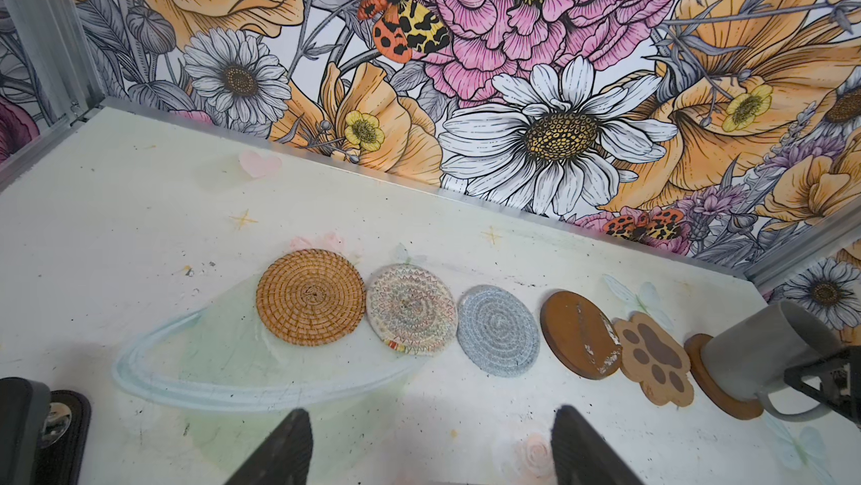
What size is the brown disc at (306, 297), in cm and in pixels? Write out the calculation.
Actual size ≈ 10.5 cm
Opposite edges: (256, 297), (364, 297)
Size in the image = 364 - 256 = 108 px
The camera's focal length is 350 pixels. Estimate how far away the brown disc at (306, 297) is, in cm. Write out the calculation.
Depth = focal length * actual size / size in the image = 350 * 10.5 / 108 = 34.0 cm
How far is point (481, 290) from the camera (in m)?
0.438
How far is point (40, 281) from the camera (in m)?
0.290
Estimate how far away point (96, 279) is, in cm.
30.5
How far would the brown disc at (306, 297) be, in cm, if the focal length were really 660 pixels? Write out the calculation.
Depth = focal length * actual size / size in the image = 660 * 10.5 / 108 = 64.2 cm
